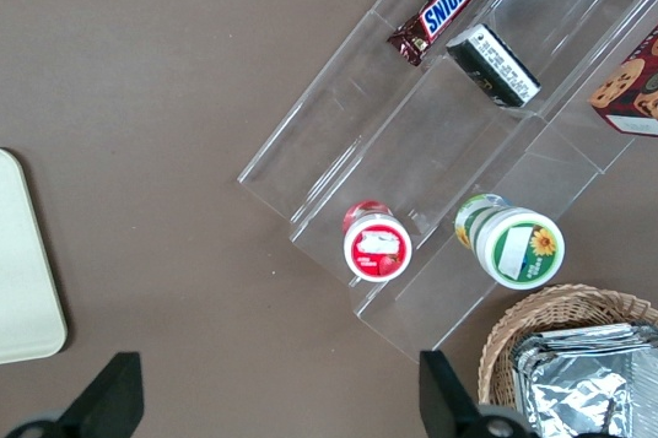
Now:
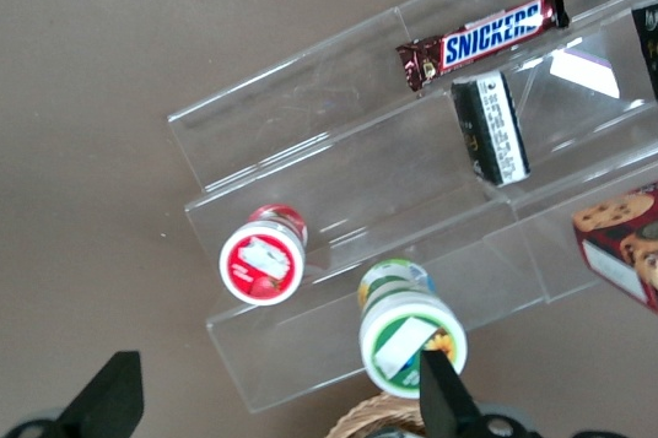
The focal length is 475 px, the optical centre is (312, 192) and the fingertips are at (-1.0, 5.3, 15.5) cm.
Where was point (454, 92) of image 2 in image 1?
[453, 54]
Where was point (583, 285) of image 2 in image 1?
[624, 147]
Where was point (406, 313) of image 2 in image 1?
[505, 227]
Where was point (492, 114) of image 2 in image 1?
[491, 57]
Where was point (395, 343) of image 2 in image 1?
[508, 252]
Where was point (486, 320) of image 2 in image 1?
[563, 209]
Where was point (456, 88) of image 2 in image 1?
[453, 51]
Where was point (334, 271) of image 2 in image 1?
[429, 231]
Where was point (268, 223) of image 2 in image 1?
[367, 217]
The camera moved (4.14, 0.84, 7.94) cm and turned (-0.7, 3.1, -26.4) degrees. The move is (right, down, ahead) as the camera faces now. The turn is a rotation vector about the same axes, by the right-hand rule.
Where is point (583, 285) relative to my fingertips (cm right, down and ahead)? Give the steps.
In image 1: (624, 147)
Lens distortion: small
Without the rotation = (624, 147) rotated by (0.7, -3.1, 26.4) degrees = (578, 276)
Shift in y = 276 - 285 = -9 px, too small to triangulate
Depth ≈ 33.1 cm
Right of the camera ≈ 19.1 cm
Down from the camera ≈ 6.6 cm
Offset = (right, down, depth) - fingertips = (19.1, 6.6, 33.1) - (-1.0, 5.3, 15.5) = (20.1, 1.3, 17.6) cm
Between the fingers? no
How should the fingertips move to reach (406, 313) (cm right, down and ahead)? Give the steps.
In image 1: (505, 227)
Lens distortion: small
Without the rotation = (505, 227) rotated by (0.7, -3.1, 26.4) degrees = (443, 295)
Shift in x = 443 - 406 = 37 px
Pixels from centre = 443 - 312 = 131 px
Depth = (focal length × move right - pixels from centre × move ahead) / shift = (475 × 4.14 - 131 × 7.94) / 37 = (1966.5 - 1040.14) / 37 = 926.36 / 37 = 25.0 cm
Right of the camera = (x - centre x) × depth / focal length = (406 - 312) × 25.0 / 475 = 4.9 cm
Down from the camera = (y - centre y) × depth / focal length = (313 - 192) × 25.0 / 475 = 6.4 cm
Offset = (right, down, depth) - fingertips = (4.9, 6.4, 25.0) - (-1.0, 5.3, 15.5) = (5.9, 1.1, 9.5) cm
Between the fingers? no
